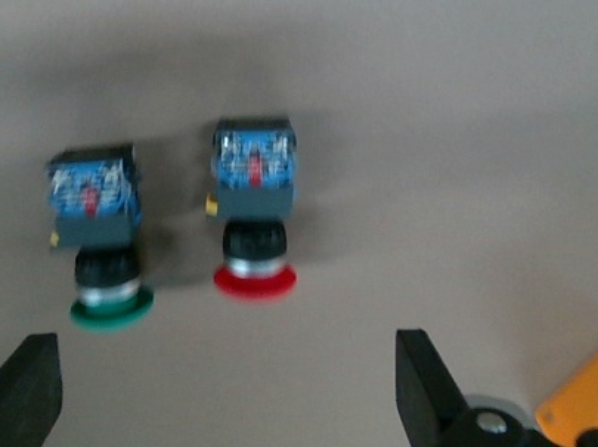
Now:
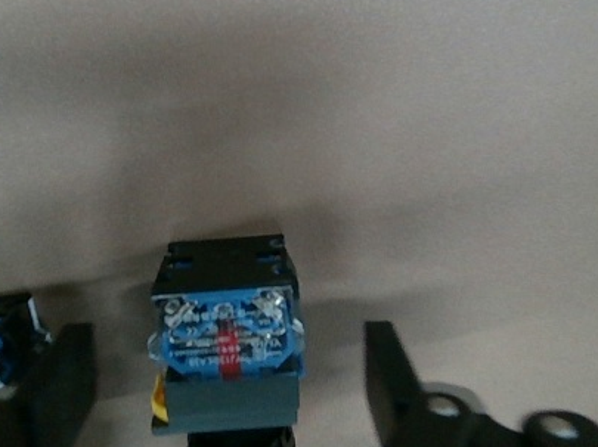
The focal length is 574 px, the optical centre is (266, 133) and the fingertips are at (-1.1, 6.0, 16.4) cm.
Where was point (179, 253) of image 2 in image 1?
[227, 120]
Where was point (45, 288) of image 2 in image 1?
[142, 140]
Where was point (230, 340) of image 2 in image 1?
[257, 165]
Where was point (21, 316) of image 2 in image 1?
[129, 154]
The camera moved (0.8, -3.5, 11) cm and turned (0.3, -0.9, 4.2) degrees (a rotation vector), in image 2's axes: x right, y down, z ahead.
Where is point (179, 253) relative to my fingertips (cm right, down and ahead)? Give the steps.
Same point in image 1: (227, 120)
Lens distortion: small
Without the rotation = (227, 120) rotated by (-0.3, 0.9, -4.2) degrees = (235, 126)
Disparity in y = 126 − 253 = -127 px
Pixels from centre = 126 − 133 = -7 px
Depth = (focal length × move down − pixels from centre × move ahead) / disparity = (574 × (-3.5) − (-7) × 11) / (-127) = (-2009 − (-77)) / (-127) = -1932 / (-127) = 15.2 cm
Right of the camera = (x − centre x) × depth / focal length = (179 − 266) × 15.2 / 574 = -2.3 cm
Down from the camera = (y − centre y) × depth / focal length = (253 − 133) × 15.2 / 574 = 3.2 cm
From the fingertips = (right, down, depth) − fingertips = (-2.3, 3.2, 15.2) − (-1.1, 6.0, 16.4) = (-1.2, -2.8, -1.2) cm
Between the fingers? no
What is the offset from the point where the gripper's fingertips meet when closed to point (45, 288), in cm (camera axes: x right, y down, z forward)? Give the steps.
Same point in image 1: (142, 140)
Lens distortion: small
Without the rotation = (142, 140) rotated by (-0.3, 0.9, -4.2) degrees = (152, 152)
Disparity in y = 152 − 288 = -136 px
Pixels from centre = 152 − 133 = 19 px
Depth = (focal length × move down − pixels from centre × move ahead) / disparity = (574 × (-3.5) − 19 × 11) / (-136) = (-2009 − 209) / (-136) = -2218 / (-136) = 16.3 cm
Right of the camera = (x − centre x) × depth / focal length = (45 − 266) × 16.3 / 574 = -6.3 cm
Down from the camera = (y − centre y) × depth / focal length = (288 − 133) × 16.3 / 574 = 4.4 cm
From the fingertips = (right, down, depth) − fingertips = (-6.3, 4.4, 16.3) − (-1.1, 6.0, 16.4) = (-5.2, -1.6, -0.1) cm
Between the fingers? no
